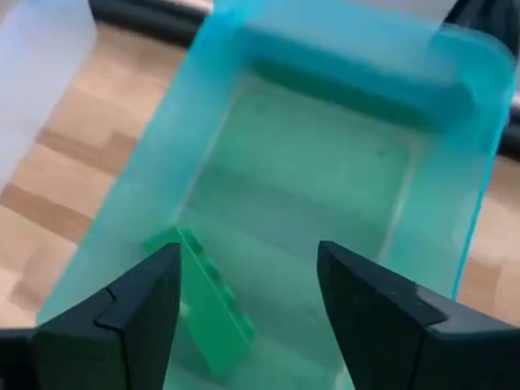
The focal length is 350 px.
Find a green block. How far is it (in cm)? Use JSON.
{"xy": [221, 329], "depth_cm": 14.8}
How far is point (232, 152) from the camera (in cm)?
20.6
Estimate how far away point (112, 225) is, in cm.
14.4
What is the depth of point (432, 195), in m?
0.18
